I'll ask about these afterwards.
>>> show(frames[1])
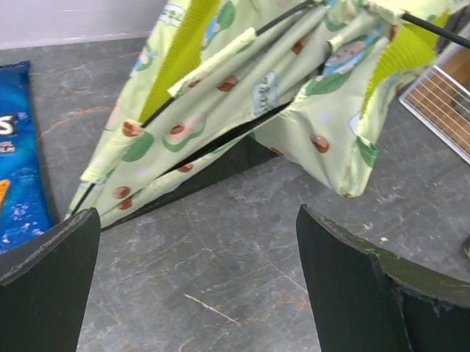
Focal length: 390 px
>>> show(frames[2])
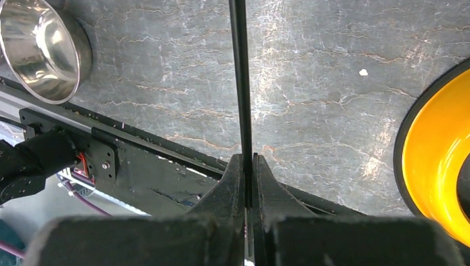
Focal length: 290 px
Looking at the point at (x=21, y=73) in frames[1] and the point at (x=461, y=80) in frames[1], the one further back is the point at (x=461, y=80) in frames[1].
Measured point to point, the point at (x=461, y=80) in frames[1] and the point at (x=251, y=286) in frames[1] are 45.6 centimetres apart.
